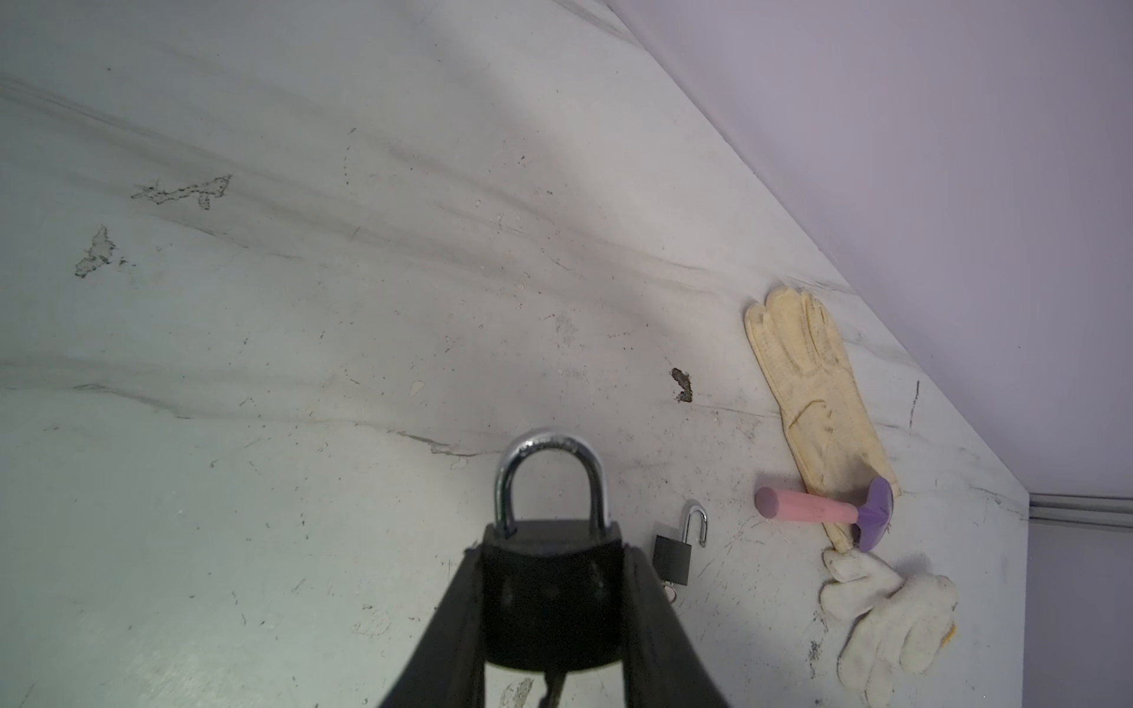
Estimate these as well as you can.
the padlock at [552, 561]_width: 3 centimetres.
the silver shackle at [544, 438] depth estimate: 9 centimetres.
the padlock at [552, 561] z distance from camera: 8 centimetres.
